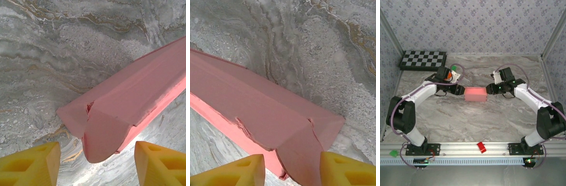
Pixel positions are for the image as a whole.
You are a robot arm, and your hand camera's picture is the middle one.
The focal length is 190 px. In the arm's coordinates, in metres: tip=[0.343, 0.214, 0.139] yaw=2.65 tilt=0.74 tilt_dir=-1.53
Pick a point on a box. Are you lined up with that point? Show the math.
Box: at (246, 105)
Where the gripper would land if lowered straight down: (292, 161)
Gap right in the image ≈ -0.027 m
Gap up in the image ≈ 0.030 m
Image right, in the arm's axes = (cos(yaw), sin(yaw)) = (cos(2.65), sin(2.65)) = (-0.882, 0.472)
Image up, in the arm's axes = (-sin(yaw), cos(yaw)) = (-0.472, -0.882)
Move = gap right × image right + gap up × image up = -0.027 × (-0.882, 0.472) + 0.030 × (-0.472, -0.882) = (0.010, -0.039) m
New position = tip + move = (0.343, 0.214) + (0.010, -0.039) = (0.353, 0.175) m
Distance to move = √(0.010² + (-0.039)²) = 0.040 m
Lined up (within 0.02 m)? 0.040 ≥ 0.02, so no
